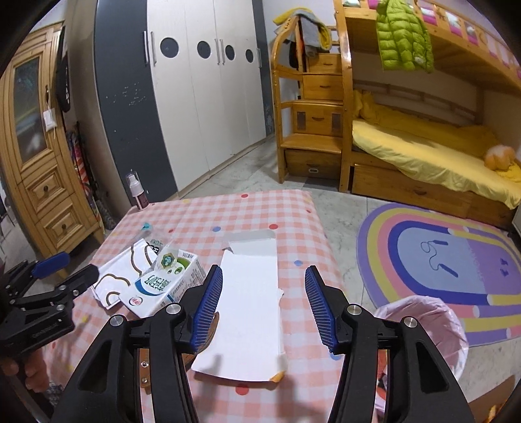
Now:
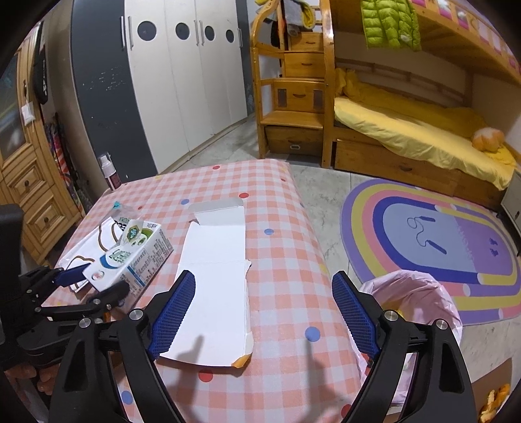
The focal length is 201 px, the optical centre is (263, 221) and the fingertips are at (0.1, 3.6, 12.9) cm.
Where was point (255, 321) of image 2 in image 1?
[287, 343]
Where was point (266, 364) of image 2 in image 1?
[296, 379]
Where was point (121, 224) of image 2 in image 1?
[153, 246]
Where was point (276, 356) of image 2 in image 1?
[305, 372]
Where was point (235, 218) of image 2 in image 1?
[268, 249]
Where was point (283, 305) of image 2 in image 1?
[312, 329]
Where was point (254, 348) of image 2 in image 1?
[287, 365]
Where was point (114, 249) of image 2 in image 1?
[149, 274]
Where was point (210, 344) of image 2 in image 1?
[246, 360]
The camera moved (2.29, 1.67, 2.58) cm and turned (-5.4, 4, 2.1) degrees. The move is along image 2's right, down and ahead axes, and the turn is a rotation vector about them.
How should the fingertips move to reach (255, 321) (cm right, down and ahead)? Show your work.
Same point in image 1: (287, 343)
Lens distortion: too large to triangulate
Depth by eye ≈ 16.0 cm
Right of the camera ≈ -0.7 cm
Down from the camera ≈ 8.8 cm
From the fingertips = (right, down, depth) - fingertips = (-0.7, 8.8, 16.0) - (0.1, 3.6, 12.9) = (-0.8, 5.2, 3.1) cm
Would the fingertips close on that exact spot? no
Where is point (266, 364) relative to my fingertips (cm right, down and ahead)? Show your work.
Same point in image 1: (296, 379)
Lens distortion: too large to triangulate
Depth by eye ≈ 13.0 cm
Right of the camera ≈ 0.2 cm
Down from the camera ≈ 11.4 cm
From the fingertips = (right, down, depth) - fingertips = (0.2, 11.4, 13.0) - (0.1, 3.6, 12.9) = (0.1, 7.8, 0.1) cm
Would the fingertips close on that exact spot? no
